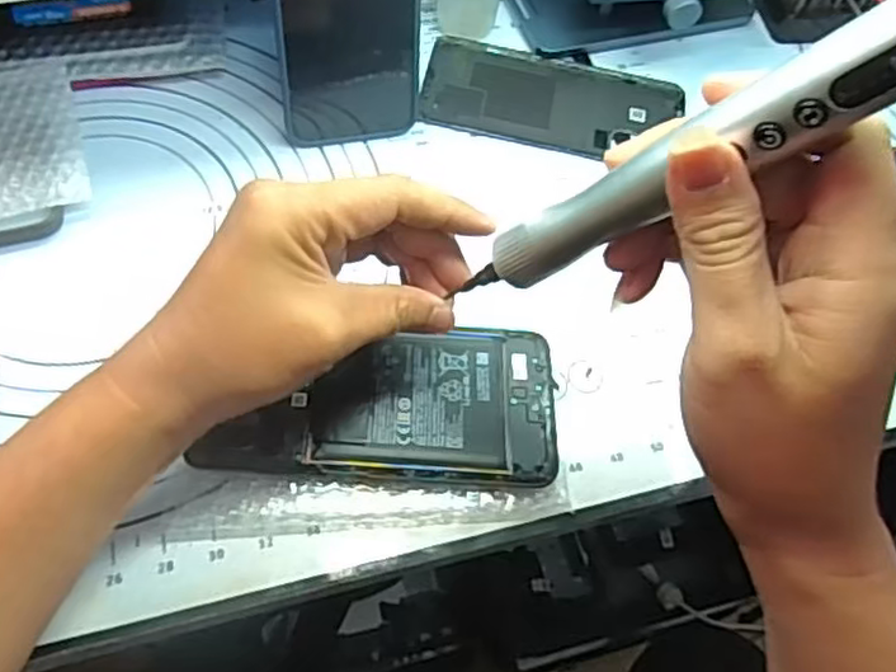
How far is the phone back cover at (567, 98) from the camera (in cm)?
48.6
